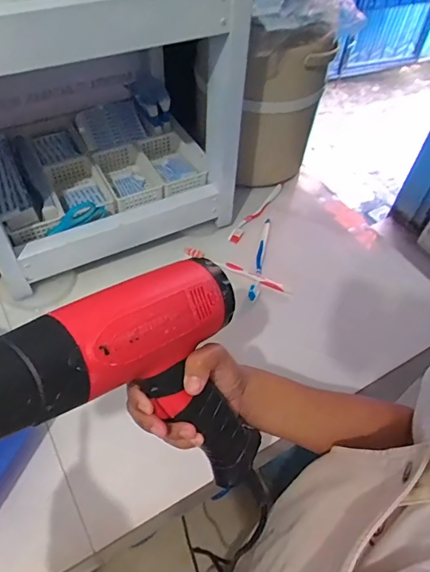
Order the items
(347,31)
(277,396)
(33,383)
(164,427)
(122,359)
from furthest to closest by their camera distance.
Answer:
(347,31) → (277,396) → (164,427) → (122,359) → (33,383)

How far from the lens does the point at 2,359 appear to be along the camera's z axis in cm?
25.6

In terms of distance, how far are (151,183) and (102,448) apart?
0.41 metres

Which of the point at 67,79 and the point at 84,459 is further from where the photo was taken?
the point at 67,79

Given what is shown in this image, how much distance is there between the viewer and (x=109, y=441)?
1.686 feet

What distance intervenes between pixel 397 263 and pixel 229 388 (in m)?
0.51

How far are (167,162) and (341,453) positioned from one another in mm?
521

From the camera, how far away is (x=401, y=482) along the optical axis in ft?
0.94

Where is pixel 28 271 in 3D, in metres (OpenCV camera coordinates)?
(-0.251, -0.020, 0.590)

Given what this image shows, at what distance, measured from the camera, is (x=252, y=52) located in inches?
23.82

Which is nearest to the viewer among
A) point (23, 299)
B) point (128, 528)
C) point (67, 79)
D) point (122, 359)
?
point (122, 359)

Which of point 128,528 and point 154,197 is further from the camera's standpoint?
point 154,197

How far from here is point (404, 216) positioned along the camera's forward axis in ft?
7.76

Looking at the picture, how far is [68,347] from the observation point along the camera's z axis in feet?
0.90

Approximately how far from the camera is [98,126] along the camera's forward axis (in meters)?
0.73

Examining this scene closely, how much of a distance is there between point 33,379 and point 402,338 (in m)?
0.58

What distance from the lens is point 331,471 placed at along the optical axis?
0.36 m

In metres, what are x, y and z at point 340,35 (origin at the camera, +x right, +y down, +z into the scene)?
(0.204, -0.407, 0.711)

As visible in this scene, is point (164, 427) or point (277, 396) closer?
point (164, 427)

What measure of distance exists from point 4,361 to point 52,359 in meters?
0.03

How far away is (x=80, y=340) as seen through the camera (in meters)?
0.28

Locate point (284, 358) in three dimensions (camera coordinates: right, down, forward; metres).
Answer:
(0.098, 0.103, 0.620)

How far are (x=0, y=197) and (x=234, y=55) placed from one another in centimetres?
36.2
